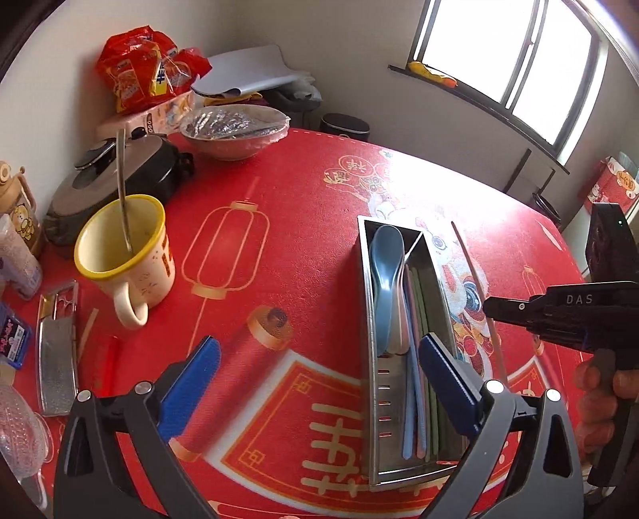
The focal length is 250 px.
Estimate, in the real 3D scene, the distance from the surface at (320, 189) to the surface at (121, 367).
36.5 cm
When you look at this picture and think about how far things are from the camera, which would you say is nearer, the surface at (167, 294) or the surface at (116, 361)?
the surface at (116, 361)
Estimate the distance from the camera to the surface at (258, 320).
23.2 cm
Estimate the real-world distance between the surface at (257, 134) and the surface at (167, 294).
27.2 cm
